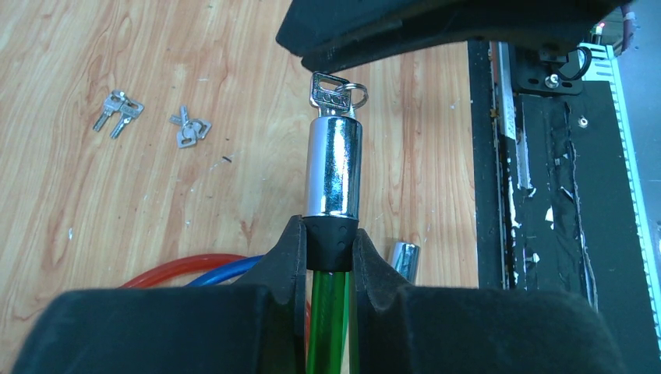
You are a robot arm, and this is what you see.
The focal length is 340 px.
I'd like to know the width of the chrome cylinder @ column 336, row 132. [millimeters]
around 20 mm

length the chrome cylinder @ column 336, row 132 please
[millimeters]
around 38 mm

Between the chrome cylinder @ column 336, row 132 and the key @ column 115, row 99, what's closest to the camera?
the chrome cylinder

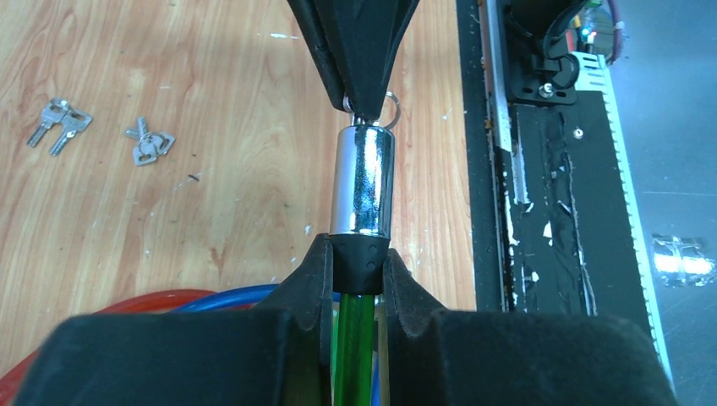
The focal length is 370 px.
Between the key @ column 53, row 113 and the chrome cylinder, what's closest to the camera?
the chrome cylinder

